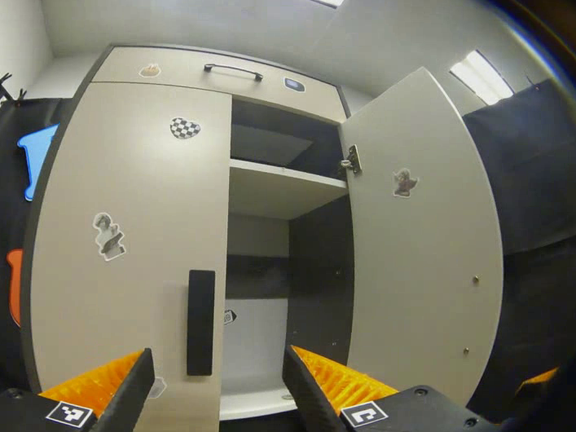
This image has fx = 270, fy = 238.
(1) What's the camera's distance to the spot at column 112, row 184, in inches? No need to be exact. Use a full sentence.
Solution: The z-distance from the camera to the spot at column 112, row 184 is 10 inches.
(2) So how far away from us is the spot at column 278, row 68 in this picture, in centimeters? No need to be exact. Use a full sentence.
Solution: Along the camera's viewing axis, the spot at column 278, row 68 is 45 centimeters out.
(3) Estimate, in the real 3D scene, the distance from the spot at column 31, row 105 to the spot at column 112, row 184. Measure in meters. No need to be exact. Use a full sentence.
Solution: The direct distance between the spot at column 31, row 105 and the spot at column 112, row 184 works out to 0.77 meters.
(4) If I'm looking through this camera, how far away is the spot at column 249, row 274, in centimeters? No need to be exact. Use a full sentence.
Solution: From the lens, the spot at column 249, row 274 is about 59 centimeters away.
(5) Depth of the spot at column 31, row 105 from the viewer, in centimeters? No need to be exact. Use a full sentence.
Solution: Along the camera's viewing axis, the spot at column 31, row 105 is 47 centimeters out.
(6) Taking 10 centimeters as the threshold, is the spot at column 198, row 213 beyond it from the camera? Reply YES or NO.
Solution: YES
